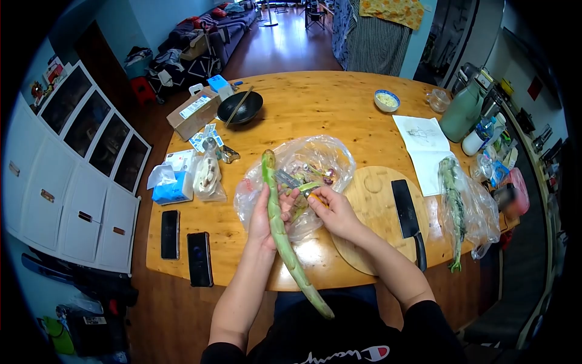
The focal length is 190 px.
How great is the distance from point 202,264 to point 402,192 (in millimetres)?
633

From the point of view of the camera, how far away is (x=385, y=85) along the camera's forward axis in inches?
29.43

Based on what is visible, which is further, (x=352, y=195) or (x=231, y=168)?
(x=231, y=168)

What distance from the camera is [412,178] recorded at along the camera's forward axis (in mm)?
533

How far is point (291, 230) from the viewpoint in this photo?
45.2 cm

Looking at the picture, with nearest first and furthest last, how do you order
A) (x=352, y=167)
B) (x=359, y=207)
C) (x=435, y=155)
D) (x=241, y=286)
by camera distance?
(x=241, y=286), (x=352, y=167), (x=359, y=207), (x=435, y=155)

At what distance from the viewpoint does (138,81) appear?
144.6 centimetres

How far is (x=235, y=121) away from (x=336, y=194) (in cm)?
49.2

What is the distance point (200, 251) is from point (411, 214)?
636mm

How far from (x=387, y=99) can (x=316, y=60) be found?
198.9 cm

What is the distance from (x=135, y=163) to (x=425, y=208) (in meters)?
2.145

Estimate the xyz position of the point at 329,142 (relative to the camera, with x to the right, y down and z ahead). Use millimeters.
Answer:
(108, -123, 485)

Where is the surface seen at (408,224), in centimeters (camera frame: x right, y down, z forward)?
(34.4, 10.5, 45.4)

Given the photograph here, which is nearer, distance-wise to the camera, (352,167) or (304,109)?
(352,167)

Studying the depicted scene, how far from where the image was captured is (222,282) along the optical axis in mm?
453

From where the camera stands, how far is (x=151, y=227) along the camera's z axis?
0.529 meters

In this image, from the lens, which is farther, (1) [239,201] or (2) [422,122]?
(2) [422,122]

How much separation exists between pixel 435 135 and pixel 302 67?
2012 mm

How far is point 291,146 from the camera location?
0.531 m

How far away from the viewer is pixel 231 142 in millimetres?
639

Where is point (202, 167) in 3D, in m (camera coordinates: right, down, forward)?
(-0.268, -0.065, 0.530)

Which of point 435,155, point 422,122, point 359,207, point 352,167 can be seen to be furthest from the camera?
point 422,122

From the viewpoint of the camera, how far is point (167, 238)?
49.7cm
